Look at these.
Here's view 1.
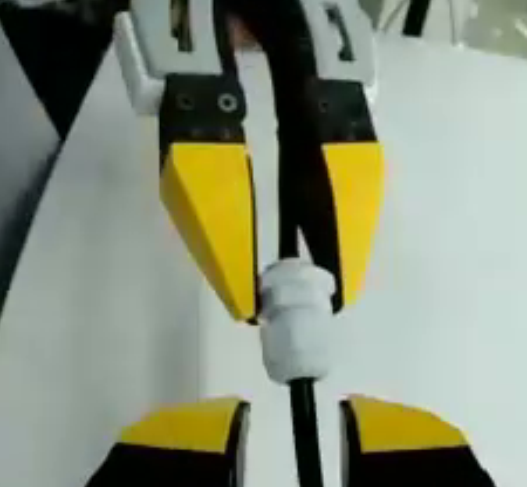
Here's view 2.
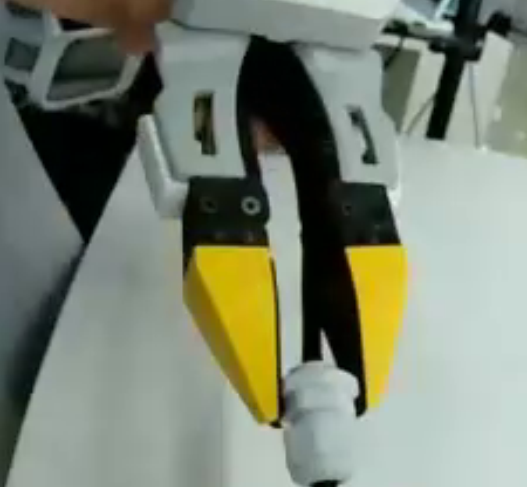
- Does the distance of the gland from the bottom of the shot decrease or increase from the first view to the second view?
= decrease
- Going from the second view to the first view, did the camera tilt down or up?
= down
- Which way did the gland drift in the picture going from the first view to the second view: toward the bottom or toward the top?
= toward the bottom
